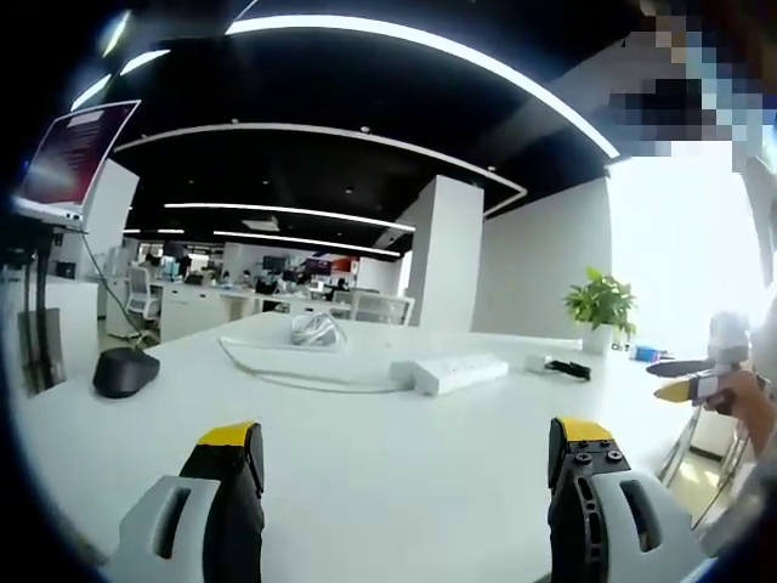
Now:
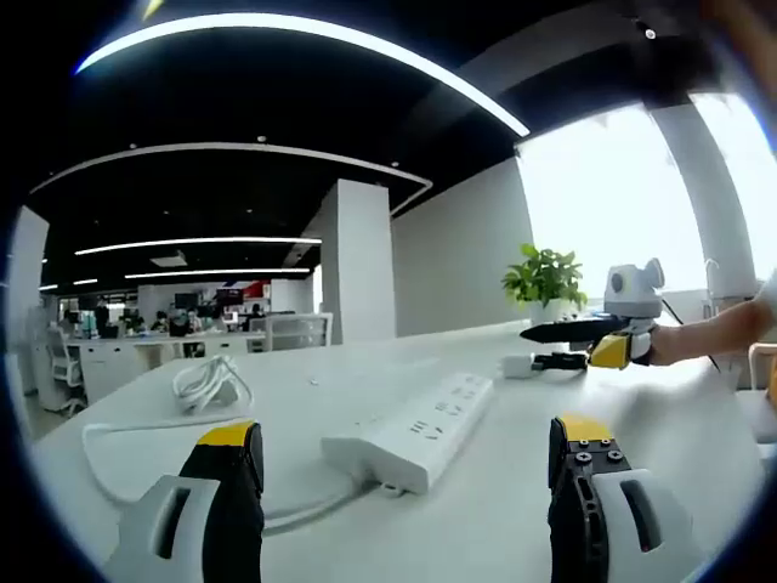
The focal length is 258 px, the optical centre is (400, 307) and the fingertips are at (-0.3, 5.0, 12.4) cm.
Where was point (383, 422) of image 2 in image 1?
[428, 359]
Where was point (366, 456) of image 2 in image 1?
[413, 371]
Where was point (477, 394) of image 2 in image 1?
[491, 364]
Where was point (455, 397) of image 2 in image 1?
[474, 362]
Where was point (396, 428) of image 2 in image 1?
[432, 362]
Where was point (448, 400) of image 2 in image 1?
[468, 362]
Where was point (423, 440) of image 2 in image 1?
[443, 369]
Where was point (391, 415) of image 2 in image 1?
[432, 358]
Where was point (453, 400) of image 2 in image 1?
[471, 362]
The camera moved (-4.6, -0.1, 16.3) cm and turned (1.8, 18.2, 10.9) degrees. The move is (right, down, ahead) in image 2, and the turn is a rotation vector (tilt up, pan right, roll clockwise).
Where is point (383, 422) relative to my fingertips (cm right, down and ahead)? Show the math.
In image 1: (428, 359)
Lens distortion: too large to triangulate
Estimated depth ≈ 18.9 cm
Right of the camera ≈ -1.4 cm
Down from the camera ≈ 9.1 cm
Offset = (right, down, depth) - fingertips = (-1.4, 9.1, 18.9) - (-0.3, 5.0, 12.4) = (-1.1, 4.1, 6.5) cm
Is that point where the fingertips would close? no
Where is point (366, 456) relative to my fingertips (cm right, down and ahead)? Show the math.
In image 1: (413, 371)
Lens distortion: too large to triangulate
Estimated depth ≈ 15.2 cm
Right of the camera ≈ -2.4 cm
Down from the camera ≈ 10.0 cm
Offset = (right, down, depth) - fingertips = (-2.4, 10.0, 15.2) - (-0.3, 5.0, 12.4) = (-2.1, 5.0, 2.8) cm
Is that point where the fingertips would close? no
